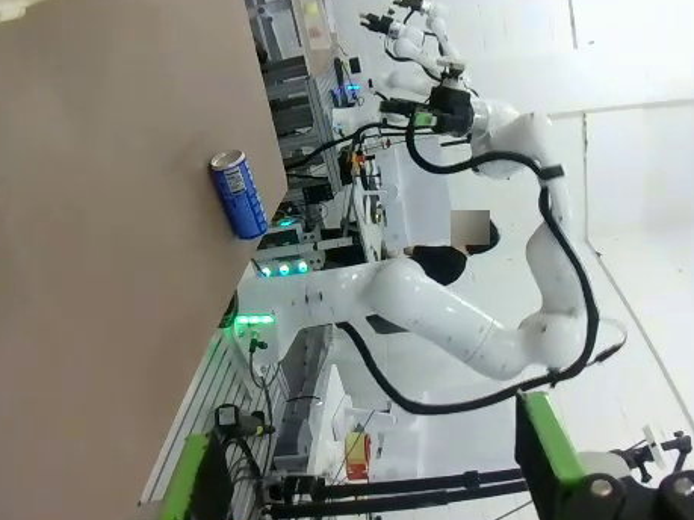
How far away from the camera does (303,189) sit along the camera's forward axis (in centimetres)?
258.5

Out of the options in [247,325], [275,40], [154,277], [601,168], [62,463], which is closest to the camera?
[62,463]

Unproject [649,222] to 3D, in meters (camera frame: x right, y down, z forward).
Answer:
(2.618, -0.319, 4.257)

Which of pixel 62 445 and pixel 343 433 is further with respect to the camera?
pixel 343 433

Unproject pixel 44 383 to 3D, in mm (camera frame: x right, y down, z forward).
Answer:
(-226, 92, 361)

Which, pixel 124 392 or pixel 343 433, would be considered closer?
pixel 124 392

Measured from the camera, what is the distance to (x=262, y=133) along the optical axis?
0.980m

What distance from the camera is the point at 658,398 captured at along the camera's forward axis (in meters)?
2.810

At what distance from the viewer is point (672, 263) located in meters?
3.812

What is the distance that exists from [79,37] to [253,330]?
671 mm

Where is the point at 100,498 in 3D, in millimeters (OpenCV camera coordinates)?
(-205, 199, 397)

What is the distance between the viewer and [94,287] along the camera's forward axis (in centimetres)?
45.6

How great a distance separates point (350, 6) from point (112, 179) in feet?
12.086

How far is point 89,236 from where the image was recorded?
0.455 metres

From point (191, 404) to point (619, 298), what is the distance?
3.538m

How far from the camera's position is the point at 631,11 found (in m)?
3.481

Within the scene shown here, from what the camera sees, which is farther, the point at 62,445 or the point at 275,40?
the point at 275,40

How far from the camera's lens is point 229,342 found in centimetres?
98.8

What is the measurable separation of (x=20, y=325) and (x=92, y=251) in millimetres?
126

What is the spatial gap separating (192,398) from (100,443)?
0.446 m

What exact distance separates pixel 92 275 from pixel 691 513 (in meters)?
0.475

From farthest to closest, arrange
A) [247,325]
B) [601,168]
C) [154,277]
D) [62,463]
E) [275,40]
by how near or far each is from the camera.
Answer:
[601,168]
[275,40]
[247,325]
[154,277]
[62,463]

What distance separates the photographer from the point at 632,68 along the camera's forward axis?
3692mm
